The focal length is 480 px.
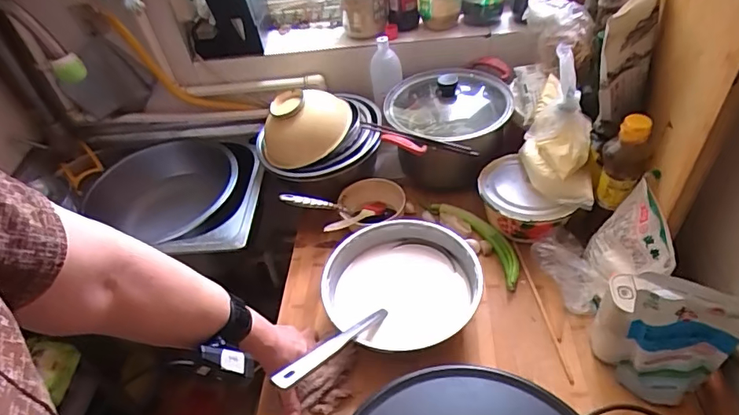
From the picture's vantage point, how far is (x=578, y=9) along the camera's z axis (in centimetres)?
82.3

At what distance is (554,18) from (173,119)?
77.3 cm

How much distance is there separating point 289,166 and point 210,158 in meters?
0.283

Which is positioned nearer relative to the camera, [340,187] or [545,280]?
[545,280]

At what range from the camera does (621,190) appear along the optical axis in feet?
2.288

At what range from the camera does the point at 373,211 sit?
863 mm

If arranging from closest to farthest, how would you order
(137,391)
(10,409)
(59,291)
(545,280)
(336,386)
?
(10,409)
(59,291)
(336,386)
(545,280)
(137,391)

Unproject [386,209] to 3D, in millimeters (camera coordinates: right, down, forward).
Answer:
(31, 4, 873)

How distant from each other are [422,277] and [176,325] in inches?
14.98

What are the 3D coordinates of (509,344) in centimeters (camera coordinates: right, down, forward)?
(20.2, 19.8, 69.5)

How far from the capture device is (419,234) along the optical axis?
76.5cm

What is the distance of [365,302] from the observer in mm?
706

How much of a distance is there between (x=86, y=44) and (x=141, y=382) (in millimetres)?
891

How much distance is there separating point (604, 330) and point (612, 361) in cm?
5.6

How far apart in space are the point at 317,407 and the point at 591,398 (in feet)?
1.166

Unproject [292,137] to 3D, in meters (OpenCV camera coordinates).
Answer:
(-0.138, -0.125, 0.866)

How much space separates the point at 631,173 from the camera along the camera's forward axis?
67.7 cm

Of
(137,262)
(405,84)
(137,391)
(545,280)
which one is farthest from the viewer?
(137,391)

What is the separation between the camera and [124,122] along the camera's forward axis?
1.034 metres

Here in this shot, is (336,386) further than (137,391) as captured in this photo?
No

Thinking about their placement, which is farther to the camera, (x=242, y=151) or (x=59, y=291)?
(x=242, y=151)

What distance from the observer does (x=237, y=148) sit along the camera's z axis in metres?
1.061

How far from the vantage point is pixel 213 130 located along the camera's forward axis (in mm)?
1050
